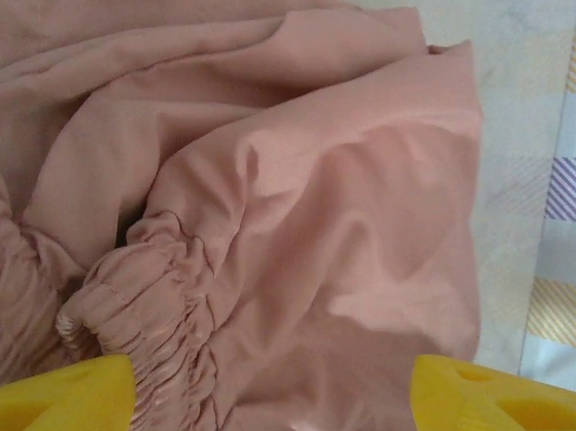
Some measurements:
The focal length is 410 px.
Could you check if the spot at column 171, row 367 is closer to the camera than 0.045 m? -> no
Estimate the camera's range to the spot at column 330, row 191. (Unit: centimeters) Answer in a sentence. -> The distance from the camera to the spot at column 330, row 191 is 15.6 cm.
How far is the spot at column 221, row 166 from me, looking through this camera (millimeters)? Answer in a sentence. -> The range from the camera to the spot at column 221, row 166 is 117 mm.
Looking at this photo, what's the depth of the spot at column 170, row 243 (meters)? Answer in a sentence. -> The estimated depth of the spot at column 170, row 243 from the camera is 0.109 m.
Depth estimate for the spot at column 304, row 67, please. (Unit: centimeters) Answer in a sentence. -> From the lens, the spot at column 304, row 67 is about 14.9 cm away.
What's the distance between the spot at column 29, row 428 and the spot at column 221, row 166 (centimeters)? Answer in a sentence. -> The straight-line distance between the spot at column 29, row 428 and the spot at column 221, row 166 is 7.7 cm.
